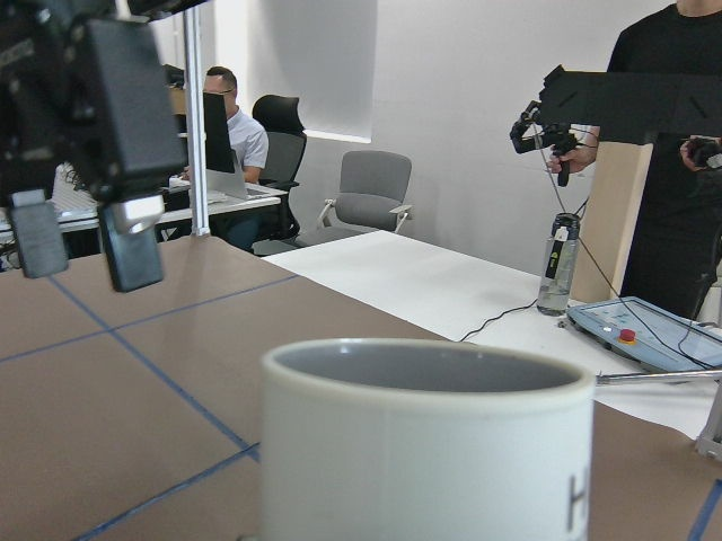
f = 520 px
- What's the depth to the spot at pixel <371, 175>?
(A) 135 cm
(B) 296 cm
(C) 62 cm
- B
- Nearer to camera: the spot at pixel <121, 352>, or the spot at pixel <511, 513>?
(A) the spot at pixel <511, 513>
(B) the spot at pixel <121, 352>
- A
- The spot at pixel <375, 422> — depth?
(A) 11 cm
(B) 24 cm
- A
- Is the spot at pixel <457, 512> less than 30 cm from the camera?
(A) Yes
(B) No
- A
